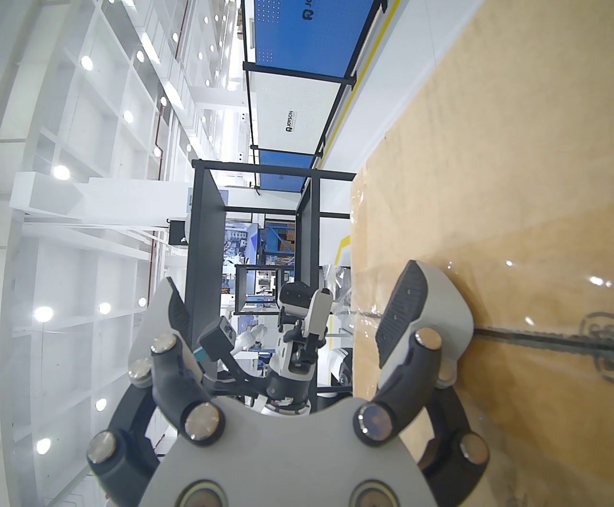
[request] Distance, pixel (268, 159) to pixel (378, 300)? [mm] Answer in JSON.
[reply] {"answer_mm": 3321}
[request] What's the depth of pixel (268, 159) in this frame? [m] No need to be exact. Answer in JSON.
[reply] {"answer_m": 3.15}
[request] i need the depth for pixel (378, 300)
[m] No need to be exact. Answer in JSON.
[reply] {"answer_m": 0.15}
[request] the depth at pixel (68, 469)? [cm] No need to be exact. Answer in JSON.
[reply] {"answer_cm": 318}
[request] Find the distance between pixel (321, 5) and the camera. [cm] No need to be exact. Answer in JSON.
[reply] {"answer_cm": 162}
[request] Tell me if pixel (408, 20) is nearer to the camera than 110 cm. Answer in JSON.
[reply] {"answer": false}
